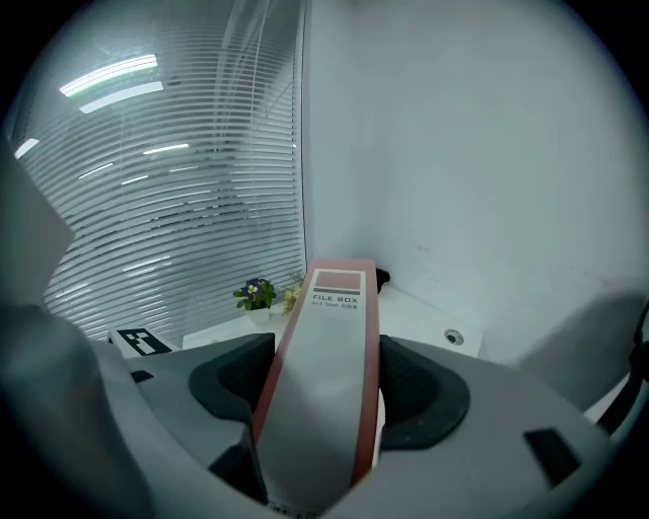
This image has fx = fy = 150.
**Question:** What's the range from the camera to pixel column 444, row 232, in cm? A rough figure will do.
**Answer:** Around 42 cm

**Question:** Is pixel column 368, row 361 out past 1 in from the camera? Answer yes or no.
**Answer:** Yes

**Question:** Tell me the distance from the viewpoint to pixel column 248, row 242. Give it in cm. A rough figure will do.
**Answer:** Around 48 cm

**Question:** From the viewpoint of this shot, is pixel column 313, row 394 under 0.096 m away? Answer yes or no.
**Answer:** Yes

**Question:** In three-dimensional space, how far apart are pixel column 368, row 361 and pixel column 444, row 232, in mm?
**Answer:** Around 524 mm

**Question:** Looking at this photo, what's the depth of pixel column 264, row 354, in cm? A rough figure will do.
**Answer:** Around 7 cm

